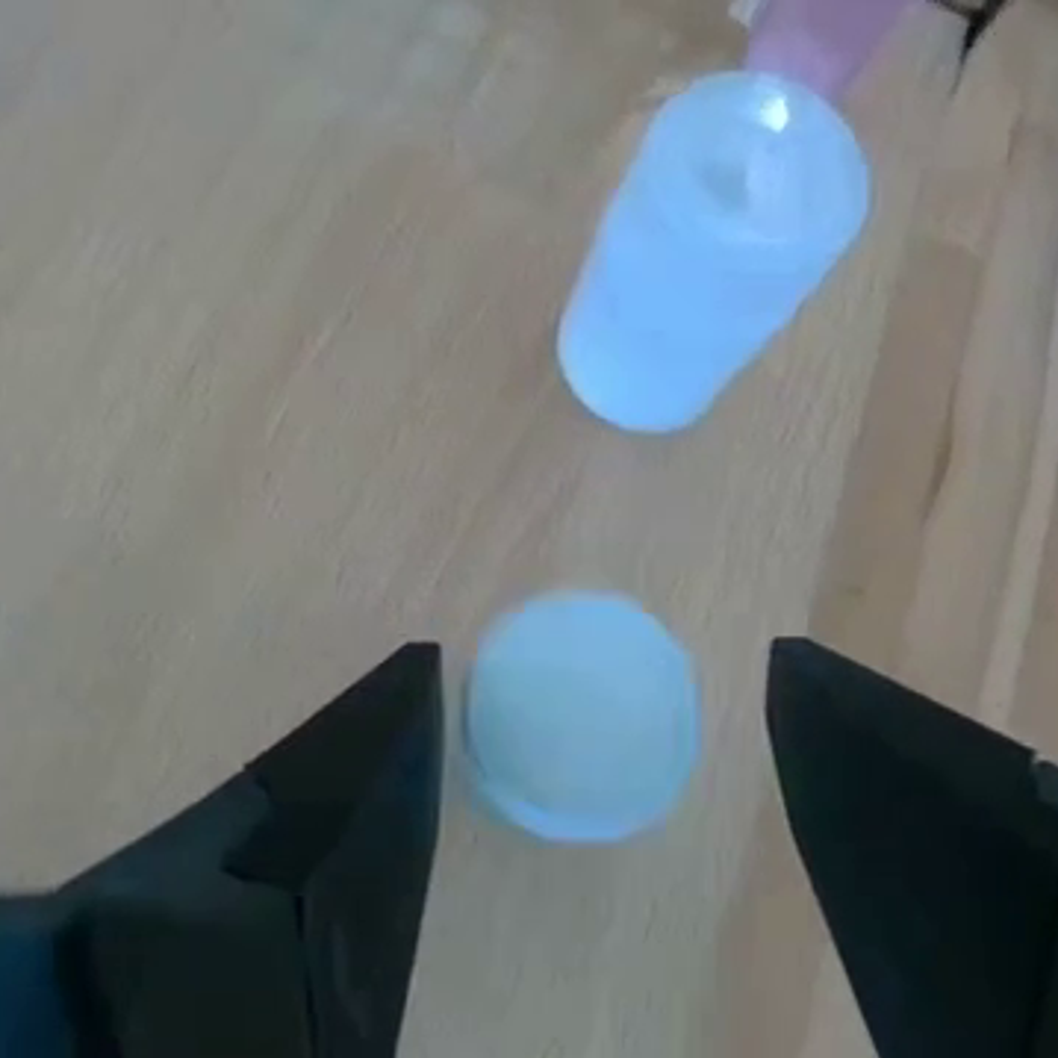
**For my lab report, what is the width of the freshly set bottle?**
2.6 cm

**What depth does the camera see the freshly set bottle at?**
10.3 cm

